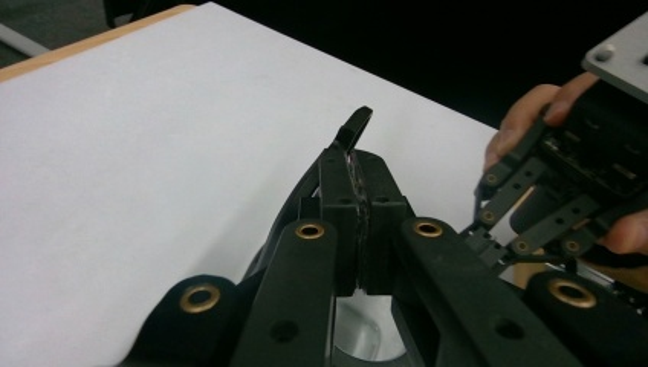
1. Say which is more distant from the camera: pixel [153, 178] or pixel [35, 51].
Pixel [35, 51].
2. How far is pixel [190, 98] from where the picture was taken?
36 centimetres.
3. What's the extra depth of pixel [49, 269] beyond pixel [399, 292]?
13 centimetres.
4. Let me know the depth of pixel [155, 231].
25 centimetres.
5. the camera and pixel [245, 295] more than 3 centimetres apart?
Yes.
